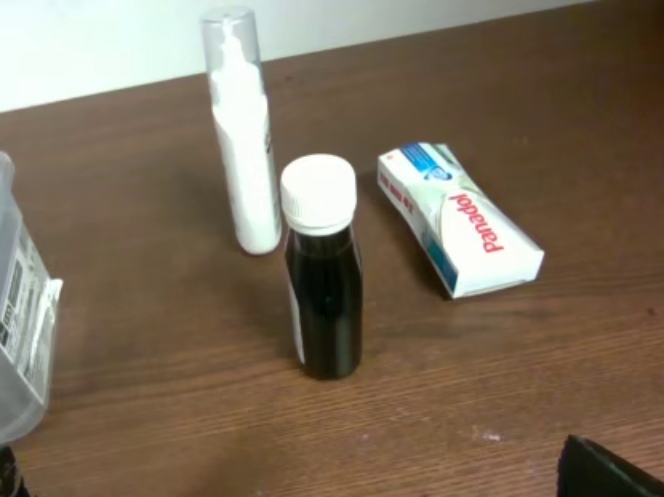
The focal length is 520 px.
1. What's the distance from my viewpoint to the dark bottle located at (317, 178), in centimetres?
20.6 cm
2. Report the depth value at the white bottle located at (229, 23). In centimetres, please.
26.7 cm
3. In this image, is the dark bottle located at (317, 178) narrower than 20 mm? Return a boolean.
false
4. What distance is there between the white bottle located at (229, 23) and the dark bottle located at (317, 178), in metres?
0.118 m
